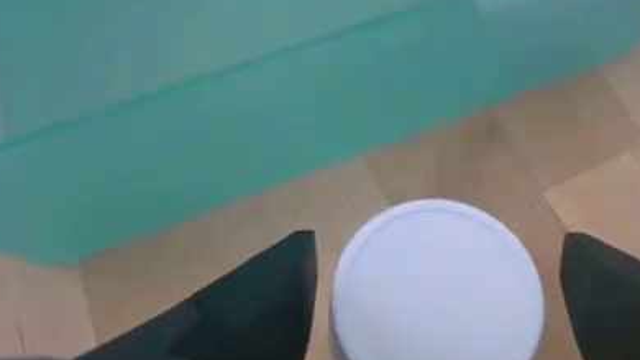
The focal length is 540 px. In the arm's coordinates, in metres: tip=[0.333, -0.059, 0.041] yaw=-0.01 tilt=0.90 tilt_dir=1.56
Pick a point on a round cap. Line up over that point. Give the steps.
Round cap: pixel (435, 291)
Going straight down, the gripper lands at: (445, 268)
Gap right in the picture ≈ -0.004 m
Gap up in the picture ≈ -0.012 m
Picture right, in the arm's axes = (cos(yaw), sin(yaw)) = (cos(-0.01), sin(-0.01)) = (1.000, -0.010)
Picture up, in the arm's axes = (-sin(yaw), cos(yaw)) = (0.010, 1.000)
Move = gap right * picture right + gap up * picture up = -0.004 * (1.000, -0.010) + (-0.012) * (0.010, 1.000) = (-0.004, -0.012) m
Target = tip + move = (0.333, -0.059) + (-0.004, -0.012) = (0.329, -0.071) m
Distance to move = sqrt((-0.004)^2 + (-0.012)^2) = 0.013 m
Lined up before moving (within 0.02 m)? 0.013 < 0.02, so yes
